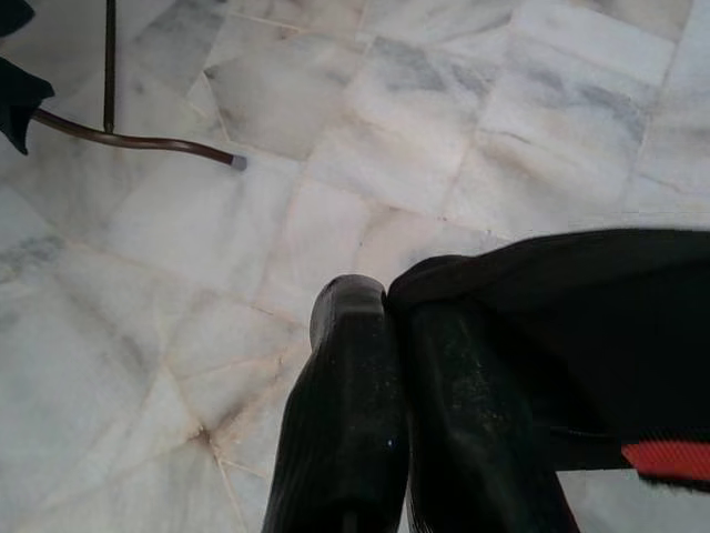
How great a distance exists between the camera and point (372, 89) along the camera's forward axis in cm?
87.8

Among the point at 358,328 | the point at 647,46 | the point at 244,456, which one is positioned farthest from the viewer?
the point at 647,46

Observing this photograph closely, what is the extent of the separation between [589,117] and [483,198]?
10.09 inches

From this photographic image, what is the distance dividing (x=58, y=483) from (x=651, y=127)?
3.900 ft

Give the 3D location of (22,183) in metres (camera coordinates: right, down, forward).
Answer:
(-0.694, -0.164, 0.909)

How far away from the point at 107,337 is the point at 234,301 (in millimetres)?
246

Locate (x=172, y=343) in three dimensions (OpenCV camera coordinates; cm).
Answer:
(-32.4, 13.7, 76.5)

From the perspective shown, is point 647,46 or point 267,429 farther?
point 647,46

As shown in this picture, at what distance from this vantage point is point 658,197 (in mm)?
752

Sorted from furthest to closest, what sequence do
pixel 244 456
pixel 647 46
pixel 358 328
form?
1. pixel 647 46
2. pixel 244 456
3. pixel 358 328

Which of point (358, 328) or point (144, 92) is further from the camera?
point (144, 92)

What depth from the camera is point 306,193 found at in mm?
818

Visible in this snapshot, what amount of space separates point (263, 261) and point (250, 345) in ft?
0.485

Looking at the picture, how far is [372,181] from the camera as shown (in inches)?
31.97

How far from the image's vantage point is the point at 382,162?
2.700ft

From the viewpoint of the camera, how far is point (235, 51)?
949mm

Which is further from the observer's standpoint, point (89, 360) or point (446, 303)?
point (89, 360)

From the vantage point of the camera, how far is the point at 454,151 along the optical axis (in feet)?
2.677

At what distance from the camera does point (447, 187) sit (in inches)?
31.29

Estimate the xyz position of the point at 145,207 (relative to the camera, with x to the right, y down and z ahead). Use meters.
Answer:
(-0.413, -0.109, 0.854)

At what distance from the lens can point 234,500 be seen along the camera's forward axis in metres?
0.669

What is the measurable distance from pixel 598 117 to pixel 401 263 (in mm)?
455

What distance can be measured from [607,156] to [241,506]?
0.835 metres
